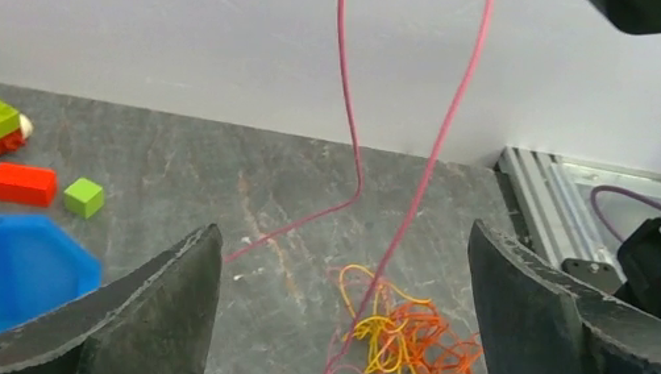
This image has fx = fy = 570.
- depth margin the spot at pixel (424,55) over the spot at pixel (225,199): 0.093 m
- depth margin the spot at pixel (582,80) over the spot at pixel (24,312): 0.283 m
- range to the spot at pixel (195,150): 0.657 m
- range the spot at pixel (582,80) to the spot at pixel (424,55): 0.222 m
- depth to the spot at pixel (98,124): 0.649 m
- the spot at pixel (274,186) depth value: 0.646 m
